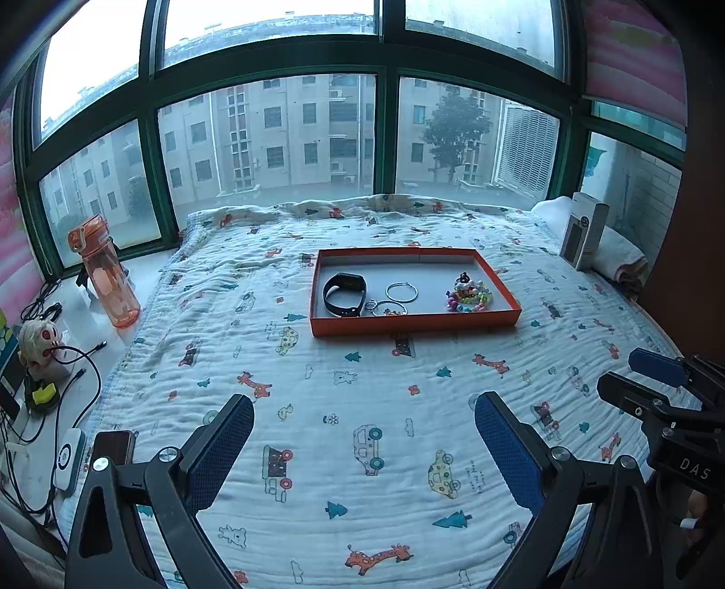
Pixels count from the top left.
### The black wristband at x=344, y=295 from the orange tray at x=412, y=323, distance in cm?
around 12.4cm

### Looking at this photo, what's the depth of the black wristband at x=344, y=295 in cm?
around 42.6cm

### Is the white box at x=584, y=236 located more distant from the camera compared to the orange tray at x=412, y=323? (Y/N)
Y

### What depth does the camera see point x=227, y=383 at in cm?
around 29.5cm

### Checking: how far is point x=261, y=193 from my camera right now in cm?
around 64.2cm

